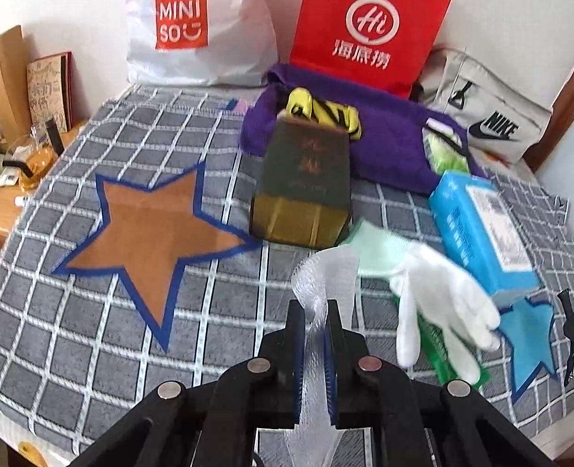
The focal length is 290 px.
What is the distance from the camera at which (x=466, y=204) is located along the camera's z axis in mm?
264

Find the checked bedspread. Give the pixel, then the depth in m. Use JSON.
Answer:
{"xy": [82, 332], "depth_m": 0.177}

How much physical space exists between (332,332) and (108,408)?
18.3cm

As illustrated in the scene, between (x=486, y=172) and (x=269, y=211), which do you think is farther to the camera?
(x=486, y=172)

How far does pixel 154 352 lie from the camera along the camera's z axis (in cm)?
18.5

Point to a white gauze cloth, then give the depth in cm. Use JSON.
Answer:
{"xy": [327, 280], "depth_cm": 13.1}

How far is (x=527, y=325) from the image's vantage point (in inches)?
9.63

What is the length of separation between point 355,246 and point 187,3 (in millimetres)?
366

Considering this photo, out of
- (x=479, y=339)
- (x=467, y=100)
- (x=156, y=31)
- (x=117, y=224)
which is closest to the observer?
(x=479, y=339)

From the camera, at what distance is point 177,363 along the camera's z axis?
184 millimetres

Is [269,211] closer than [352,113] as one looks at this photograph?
Yes

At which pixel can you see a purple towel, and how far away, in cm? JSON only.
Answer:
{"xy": [385, 135], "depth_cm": 40.3}

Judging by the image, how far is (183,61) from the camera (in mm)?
350

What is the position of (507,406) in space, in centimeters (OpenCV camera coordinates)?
(21.8, 17.6, 18.5)

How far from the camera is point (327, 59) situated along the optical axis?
0.415m

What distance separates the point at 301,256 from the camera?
258 millimetres

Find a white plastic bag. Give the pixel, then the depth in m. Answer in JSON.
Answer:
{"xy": [193, 13], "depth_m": 0.282}

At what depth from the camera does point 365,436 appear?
171mm

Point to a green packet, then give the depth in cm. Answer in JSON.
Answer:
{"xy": [444, 360], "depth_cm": 20.4}

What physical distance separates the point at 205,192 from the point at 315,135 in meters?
0.123

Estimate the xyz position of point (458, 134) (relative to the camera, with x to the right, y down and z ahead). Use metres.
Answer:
(0.294, -0.174, 0.412)

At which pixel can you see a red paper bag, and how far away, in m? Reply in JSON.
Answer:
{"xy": [366, 18], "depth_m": 0.342}

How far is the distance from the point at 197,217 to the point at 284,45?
416 mm
